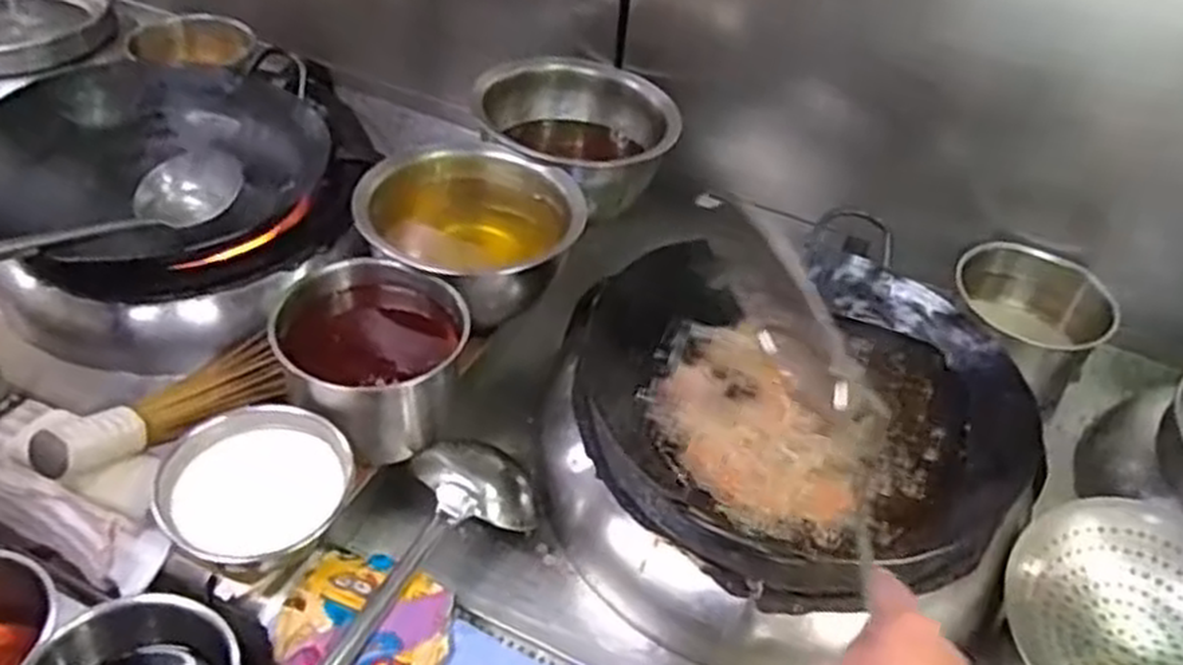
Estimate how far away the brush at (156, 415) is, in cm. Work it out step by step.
Opposite edges: (29, 466), (278, 361)
Physical size parallel to the image plane ~ 27.5 cm
Apparent size = sqrt((278 - 29)**2 + (466 - 361)**2) = 270 px
Focal length ~ 890 px
Depth = focal length * physical size / apparent size = 890 * 27.5 / 270 = 90.6 cm
